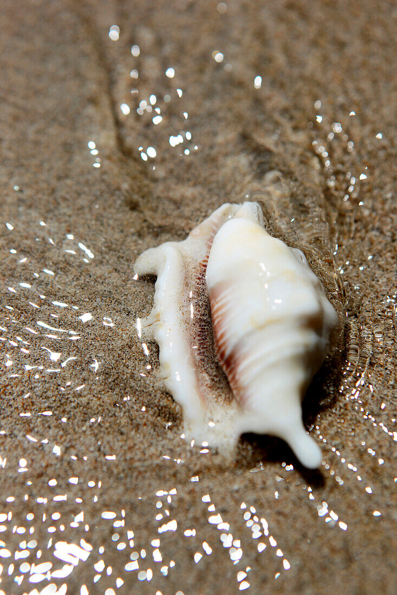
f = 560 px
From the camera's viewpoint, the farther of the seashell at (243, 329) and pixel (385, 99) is pixel (385, 99).
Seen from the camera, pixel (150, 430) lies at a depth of 11.6 cm.
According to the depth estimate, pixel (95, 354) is 12.4 cm from the camera.
